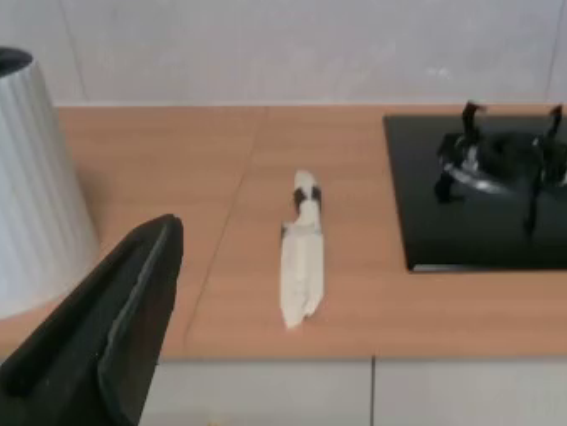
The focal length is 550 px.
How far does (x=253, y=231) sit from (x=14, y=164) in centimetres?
24.2

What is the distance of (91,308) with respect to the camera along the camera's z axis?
0.11 meters

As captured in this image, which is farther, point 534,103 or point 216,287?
point 534,103

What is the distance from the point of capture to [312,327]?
0.48 metres

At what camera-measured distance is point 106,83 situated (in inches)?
39.43

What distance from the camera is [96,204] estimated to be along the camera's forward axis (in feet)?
2.26

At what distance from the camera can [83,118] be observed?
0.95m

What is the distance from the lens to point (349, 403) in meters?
0.52

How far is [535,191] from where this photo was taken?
642 millimetres

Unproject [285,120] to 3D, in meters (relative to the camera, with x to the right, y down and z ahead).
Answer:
(0.006, -0.149, 0.904)

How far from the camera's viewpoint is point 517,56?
0.91 meters

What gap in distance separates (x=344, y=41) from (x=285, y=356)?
620 mm

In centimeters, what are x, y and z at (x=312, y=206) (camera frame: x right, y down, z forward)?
(3.4, -0.7, 62.0)

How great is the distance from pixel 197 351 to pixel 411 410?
0.22 meters

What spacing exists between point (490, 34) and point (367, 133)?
28.5 centimetres

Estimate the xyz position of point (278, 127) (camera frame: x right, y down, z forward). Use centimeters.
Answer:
(-0.5, -13.3, 87.6)

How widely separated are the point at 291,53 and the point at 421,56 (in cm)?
21.9

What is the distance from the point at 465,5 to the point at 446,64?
0.10 m

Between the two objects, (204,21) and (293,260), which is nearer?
(293,260)

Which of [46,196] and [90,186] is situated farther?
[90,186]

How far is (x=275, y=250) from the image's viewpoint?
58.2 cm
